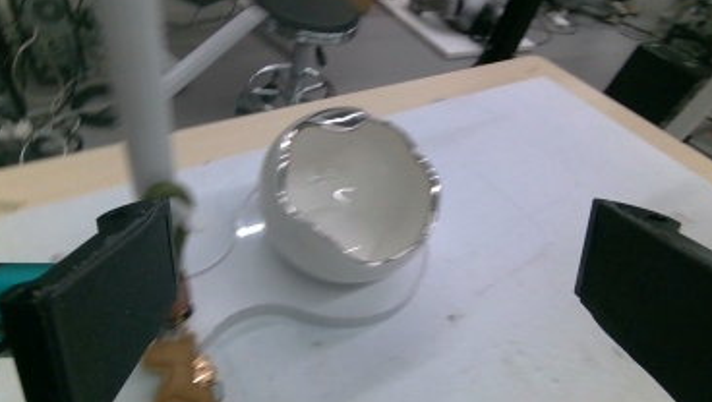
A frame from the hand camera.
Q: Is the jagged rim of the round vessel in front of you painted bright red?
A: No, the rim is silver.
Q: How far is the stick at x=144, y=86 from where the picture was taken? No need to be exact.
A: 15 centimetres
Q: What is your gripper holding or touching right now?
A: Nothing, the jaws are open.
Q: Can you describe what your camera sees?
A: Between two open black gripper jaws, a white rounded bowl with a jagged silver rim sits tilted on a white-topped table, with a brown figurine-like object at the lower left and a stool and cluttered floor behind.
